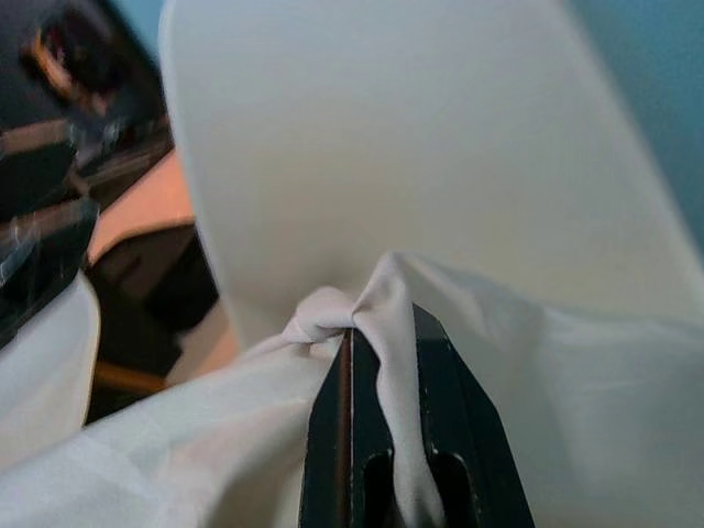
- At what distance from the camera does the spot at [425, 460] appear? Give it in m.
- Depth: 0.065 m.
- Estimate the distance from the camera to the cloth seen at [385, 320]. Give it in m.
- 0.083 m.
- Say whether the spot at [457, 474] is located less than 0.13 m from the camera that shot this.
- yes
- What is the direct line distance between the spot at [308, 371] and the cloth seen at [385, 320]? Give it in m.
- I get 0.035 m.
